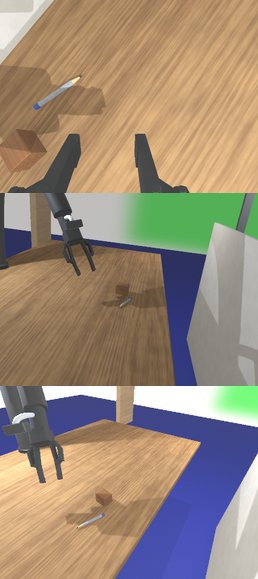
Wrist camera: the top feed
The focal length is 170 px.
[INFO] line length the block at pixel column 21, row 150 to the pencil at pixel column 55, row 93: 10 cm
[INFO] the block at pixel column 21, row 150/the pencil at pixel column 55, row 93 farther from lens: The pencil
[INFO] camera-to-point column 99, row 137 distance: 26 cm
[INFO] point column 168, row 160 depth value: 23 cm
